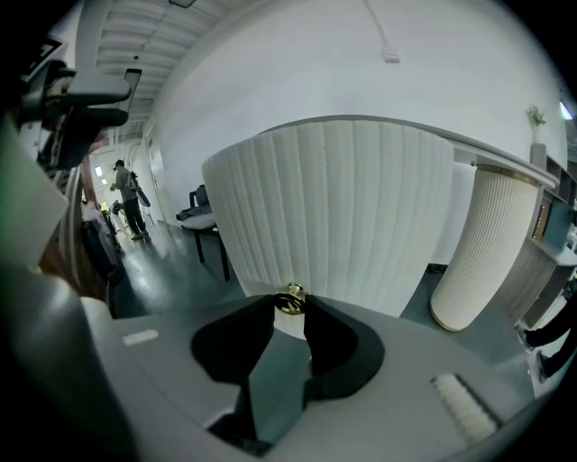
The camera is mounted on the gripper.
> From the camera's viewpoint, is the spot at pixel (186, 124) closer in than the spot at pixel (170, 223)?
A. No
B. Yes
B
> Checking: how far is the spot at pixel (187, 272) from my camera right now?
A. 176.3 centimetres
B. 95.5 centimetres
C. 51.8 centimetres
B
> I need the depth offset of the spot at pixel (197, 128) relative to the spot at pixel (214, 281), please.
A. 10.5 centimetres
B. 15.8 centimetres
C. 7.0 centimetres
B
